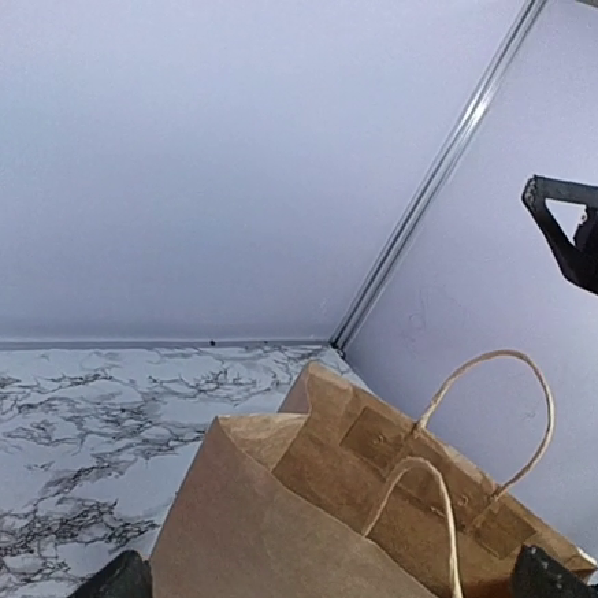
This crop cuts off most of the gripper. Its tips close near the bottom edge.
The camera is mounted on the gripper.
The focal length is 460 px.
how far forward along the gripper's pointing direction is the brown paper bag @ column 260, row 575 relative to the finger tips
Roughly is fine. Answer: 9 cm
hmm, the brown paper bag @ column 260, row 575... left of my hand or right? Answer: left
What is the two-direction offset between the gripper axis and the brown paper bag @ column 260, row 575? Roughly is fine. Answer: left: 4 cm / down: 12 cm
